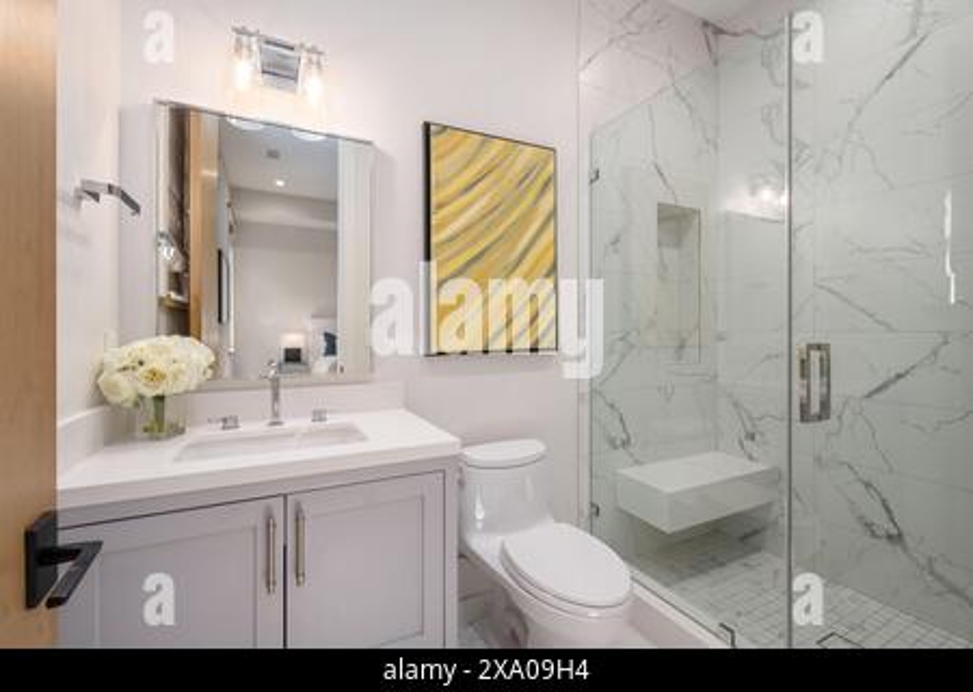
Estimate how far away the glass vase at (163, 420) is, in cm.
129.5
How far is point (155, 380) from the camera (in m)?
1.201
